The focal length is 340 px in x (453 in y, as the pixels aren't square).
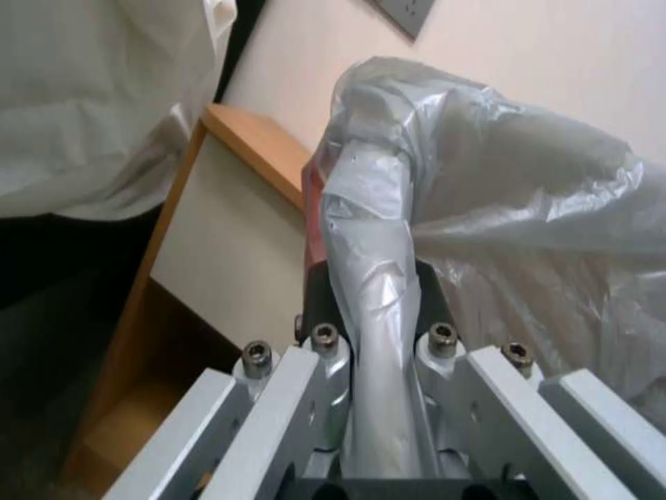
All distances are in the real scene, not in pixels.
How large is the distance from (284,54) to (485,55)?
14.61 inches

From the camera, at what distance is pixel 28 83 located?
0.534 feet

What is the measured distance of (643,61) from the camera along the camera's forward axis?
2.038ft

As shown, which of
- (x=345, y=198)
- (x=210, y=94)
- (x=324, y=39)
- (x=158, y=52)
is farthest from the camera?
(x=324, y=39)

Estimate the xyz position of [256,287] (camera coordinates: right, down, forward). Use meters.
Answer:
(-0.084, 0.031, 0.370)

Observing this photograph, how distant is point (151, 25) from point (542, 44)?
67.6cm

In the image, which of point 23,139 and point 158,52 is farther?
point 158,52

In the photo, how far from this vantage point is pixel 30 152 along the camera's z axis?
0.180 m

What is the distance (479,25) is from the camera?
0.615 metres

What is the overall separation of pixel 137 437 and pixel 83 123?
0.410 metres

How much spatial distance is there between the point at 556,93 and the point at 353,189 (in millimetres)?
681

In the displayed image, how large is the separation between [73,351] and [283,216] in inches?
18.51

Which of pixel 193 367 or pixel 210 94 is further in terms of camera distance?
pixel 193 367

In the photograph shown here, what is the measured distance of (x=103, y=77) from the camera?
192 mm

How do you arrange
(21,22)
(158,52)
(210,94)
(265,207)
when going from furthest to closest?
(210,94) > (265,207) > (158,52) > (21,22)

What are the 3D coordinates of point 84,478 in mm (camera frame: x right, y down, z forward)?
(-324, 223, 438)

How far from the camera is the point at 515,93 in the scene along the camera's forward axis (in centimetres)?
63.7

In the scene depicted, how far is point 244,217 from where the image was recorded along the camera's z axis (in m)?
0.355

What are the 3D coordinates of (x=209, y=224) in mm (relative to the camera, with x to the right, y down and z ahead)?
(-131, -20, 359)

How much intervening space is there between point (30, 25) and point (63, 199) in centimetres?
17.3

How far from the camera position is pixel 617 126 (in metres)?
0.642

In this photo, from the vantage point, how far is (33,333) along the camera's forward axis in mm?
510
